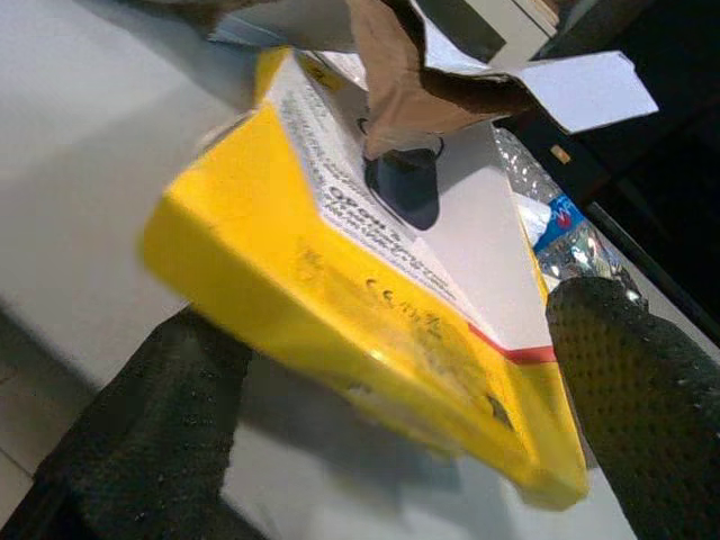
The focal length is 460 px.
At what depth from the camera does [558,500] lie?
0.099m

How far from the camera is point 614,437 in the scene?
7.6cm

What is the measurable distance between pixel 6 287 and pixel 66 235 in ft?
0.054

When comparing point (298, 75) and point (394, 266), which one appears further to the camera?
point (298, 75)

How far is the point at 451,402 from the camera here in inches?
3.19

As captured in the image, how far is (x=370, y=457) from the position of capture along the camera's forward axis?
4.29 inches

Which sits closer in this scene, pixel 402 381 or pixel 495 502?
pixel 402 381

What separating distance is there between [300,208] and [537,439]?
0.071m

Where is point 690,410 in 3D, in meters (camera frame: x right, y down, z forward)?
(0.043, 0.019, 0.060)

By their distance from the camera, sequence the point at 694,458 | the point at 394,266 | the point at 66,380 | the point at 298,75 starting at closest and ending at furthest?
the point at 694,458 → the point at 66,380 → the point at 394,266 → the point at 298,75

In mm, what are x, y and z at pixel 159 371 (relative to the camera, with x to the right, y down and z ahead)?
(-29, 15, 65)

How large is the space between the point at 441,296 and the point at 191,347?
0.068 m

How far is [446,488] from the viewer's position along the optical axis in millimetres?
119

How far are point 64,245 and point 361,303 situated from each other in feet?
0.204

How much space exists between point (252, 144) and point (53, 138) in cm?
5.4

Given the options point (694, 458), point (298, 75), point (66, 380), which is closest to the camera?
point (694, 458)

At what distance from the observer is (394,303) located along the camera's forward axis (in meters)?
0.093

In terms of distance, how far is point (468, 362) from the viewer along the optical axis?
100mm

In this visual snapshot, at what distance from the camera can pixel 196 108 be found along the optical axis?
0.495 ft

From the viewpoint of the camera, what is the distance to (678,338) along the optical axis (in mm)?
71

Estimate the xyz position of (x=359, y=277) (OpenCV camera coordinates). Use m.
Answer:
(-0.001, 0.001, 0.089)

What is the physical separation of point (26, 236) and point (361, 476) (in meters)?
0.086

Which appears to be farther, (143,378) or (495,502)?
(495,502)
